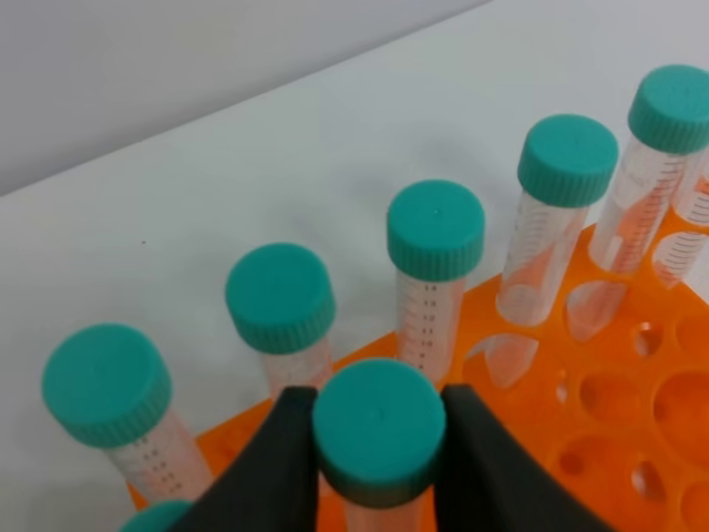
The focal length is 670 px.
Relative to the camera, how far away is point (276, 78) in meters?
0.349

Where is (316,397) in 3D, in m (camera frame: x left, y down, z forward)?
(0.006, 0.023, 0.113)

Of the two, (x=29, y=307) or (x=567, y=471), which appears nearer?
(x=567, y=471)

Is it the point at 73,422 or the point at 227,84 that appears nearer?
the point at 73,422

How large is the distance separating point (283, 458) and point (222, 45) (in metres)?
0.260

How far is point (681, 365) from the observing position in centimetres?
18.9

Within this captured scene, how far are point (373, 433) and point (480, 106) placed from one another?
0.877 feet

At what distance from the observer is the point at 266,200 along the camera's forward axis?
1.000 ft

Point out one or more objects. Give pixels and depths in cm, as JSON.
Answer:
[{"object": "tube", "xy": [377, 430], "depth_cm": 10.1}, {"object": "rack", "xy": [620, 388], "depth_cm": 19.1}]

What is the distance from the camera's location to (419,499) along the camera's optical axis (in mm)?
106

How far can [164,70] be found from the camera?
306mm

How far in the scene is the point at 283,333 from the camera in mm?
124

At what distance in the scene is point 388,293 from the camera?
0.277 meters

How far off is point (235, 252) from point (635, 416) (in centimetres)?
17.0

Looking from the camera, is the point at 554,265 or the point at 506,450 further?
the point at 554,265

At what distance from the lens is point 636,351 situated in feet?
0.675

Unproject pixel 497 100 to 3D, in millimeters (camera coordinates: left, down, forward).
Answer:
(-72, -81, 342)
